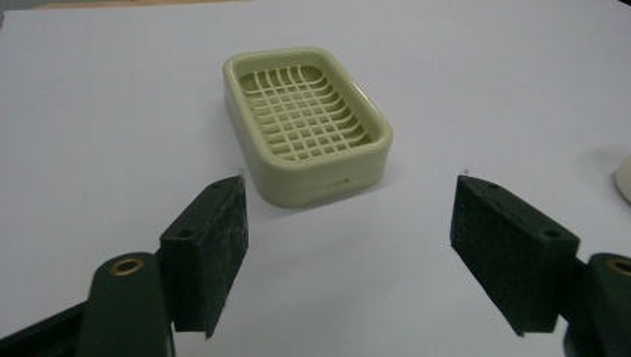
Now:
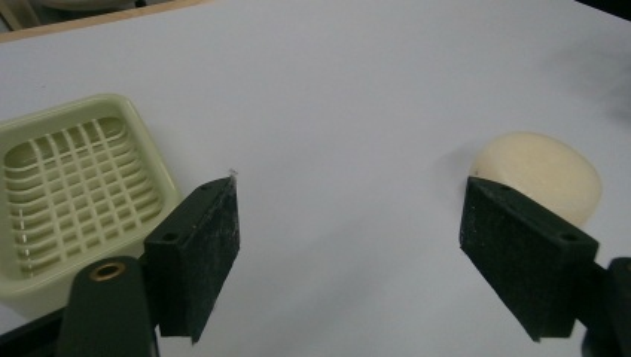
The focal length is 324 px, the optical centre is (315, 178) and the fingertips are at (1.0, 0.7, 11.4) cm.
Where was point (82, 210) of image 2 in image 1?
[303, 128]
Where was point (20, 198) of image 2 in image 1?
[255, 111]
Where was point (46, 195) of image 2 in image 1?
[272, 113]
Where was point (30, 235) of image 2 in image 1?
[268, 138]
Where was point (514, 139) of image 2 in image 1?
out of view
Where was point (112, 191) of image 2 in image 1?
[321, 119]
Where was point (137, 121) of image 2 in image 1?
[342, 71]
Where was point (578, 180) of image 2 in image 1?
out of view
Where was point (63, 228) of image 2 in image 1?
[290, 138]
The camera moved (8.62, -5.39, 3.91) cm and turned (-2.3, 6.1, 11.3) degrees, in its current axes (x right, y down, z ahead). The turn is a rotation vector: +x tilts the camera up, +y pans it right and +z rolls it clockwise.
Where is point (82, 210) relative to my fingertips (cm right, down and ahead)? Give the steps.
Match in image 1: (303, 128)
Lens distortion: small
Without the rotation = (303, 128) rotated by (2.3, -6.1, -11.3) degrees = (257, 121)
Parallax in x = 257 − 82 = 175 px
Pixels from centre = 257 − 315 = -58 px
Depth = (focal length × move right − pixels from centre × move ahead) ÷ parallax = (324 × 8.62 − (-58) × 3.91) ÷ 175 = (2792.88 − (-226.78)) ÷ 175 = 3019.66 ÷ 175 = 17.3 cm
Right of the camera ≈ -12.6 cm
Down from the camera ≈ 1.7 cm
From the fingertips = (right, down, depth) − fingertips = (-12.6, 1.7, 17.3) − (1.0, 0.7, 11.4) = (-13.6, 1.0, 5.9) cm
Between the fingers? no
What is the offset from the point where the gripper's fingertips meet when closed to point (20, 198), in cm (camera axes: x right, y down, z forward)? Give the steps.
Match in image 1: (255, 111)
Lens distortion: small
Without the rotation = (255, 111) rotated by (2.3, -6.1, -11.3) degrees = (204, 112)
Parallax in x = 204 − 20 = 184 px
Pixels from centre = 204 − 315 = -111 px
Depth = (focal length × move right − pixels from centre × move ahead) ÷ parallax = (324 × 8.62 − (-111) × 3.91) ÷ 184 = (2792.88 − (-434.01)) ÷ 184 = 3226.89 ÷ 184 = 17.5 cm
Right of the camera ≈ -16.1 cm
Down from the camera ≈ 1.1 cm
From the fingertips = (right, down, depth) − fingertips = (-16.1, 1.1, 17.5) − (1.0, 0.7, 11.4) = (-17.1, 0.4, 6.1) cm
Between the fingers? no
